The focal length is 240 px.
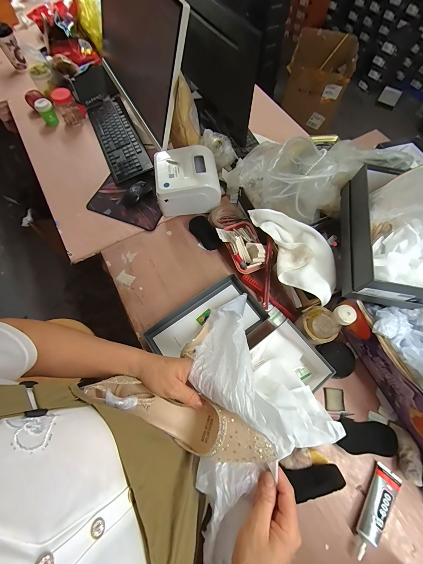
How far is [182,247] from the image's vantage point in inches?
30.18

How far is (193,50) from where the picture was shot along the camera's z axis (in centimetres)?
71.4

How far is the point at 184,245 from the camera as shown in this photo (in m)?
0.769

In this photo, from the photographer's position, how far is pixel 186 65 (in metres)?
0.768

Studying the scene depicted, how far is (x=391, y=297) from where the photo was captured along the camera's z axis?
494 millimetres

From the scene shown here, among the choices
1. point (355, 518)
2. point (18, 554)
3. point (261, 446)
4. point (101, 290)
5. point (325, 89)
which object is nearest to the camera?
point (18, 554)

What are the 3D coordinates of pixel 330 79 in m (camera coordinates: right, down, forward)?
(0.751, -1.278, 1.501)

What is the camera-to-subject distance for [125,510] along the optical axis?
0.211 meters

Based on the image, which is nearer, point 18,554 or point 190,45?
point 18,554

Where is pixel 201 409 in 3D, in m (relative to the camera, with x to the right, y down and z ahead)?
(-0.016, 0.191, 0.356)

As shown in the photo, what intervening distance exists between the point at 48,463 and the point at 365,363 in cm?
66.4

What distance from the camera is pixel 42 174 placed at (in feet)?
3.745

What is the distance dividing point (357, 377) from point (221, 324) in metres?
0.441

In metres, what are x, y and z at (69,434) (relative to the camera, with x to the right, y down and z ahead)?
(-0.128, 0.138, 0.215)

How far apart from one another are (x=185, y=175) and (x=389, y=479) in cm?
90.0

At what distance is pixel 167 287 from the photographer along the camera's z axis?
696mm

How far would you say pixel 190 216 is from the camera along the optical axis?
79.0 centimetres

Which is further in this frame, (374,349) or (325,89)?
(325,89)

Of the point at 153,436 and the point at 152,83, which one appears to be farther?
the point at 152,83

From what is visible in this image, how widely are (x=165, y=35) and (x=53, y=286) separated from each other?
4.333 feet

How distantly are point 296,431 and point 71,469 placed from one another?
0.351m

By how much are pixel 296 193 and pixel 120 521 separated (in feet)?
2.138

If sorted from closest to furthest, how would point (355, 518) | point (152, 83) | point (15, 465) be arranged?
point (15, 465), point (355, 518), point (152, 83)
